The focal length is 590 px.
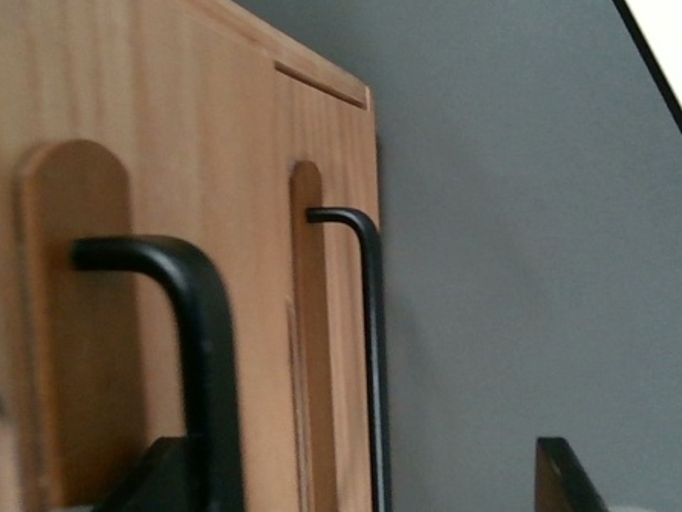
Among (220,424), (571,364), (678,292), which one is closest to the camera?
(220,424)

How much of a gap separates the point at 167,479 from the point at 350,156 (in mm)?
233

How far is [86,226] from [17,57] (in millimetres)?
41

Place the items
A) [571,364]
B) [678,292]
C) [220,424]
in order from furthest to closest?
[571,364] > [678,292] > [220,424]

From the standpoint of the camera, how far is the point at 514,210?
0.36m

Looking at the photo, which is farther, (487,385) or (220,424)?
(487,385)

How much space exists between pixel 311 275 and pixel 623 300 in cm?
20.1

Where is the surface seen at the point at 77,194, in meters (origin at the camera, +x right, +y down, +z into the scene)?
(-0.063, -0.015, 0.147)

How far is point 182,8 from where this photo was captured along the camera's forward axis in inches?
7.48

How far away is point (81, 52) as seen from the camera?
0.15 m

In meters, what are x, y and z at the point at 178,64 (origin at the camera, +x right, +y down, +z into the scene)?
(-0.050, -0.060, 0.187)

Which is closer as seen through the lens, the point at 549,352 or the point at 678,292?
the point at 678,292

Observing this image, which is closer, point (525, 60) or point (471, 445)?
point (525, 60)

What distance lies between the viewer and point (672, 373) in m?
0.34

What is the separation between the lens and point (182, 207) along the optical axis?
0.610 feet

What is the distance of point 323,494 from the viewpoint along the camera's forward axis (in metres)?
0.28

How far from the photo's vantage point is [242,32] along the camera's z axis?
0.23 meters

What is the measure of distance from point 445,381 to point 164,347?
0.842 feet

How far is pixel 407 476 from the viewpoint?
1.341ft

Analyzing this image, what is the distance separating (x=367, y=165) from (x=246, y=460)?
0.21m

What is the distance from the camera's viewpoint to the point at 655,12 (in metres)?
0.32

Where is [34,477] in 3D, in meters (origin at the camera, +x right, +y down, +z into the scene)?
(-0.065, 0.047, 0.132)

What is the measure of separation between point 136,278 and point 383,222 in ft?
0.82
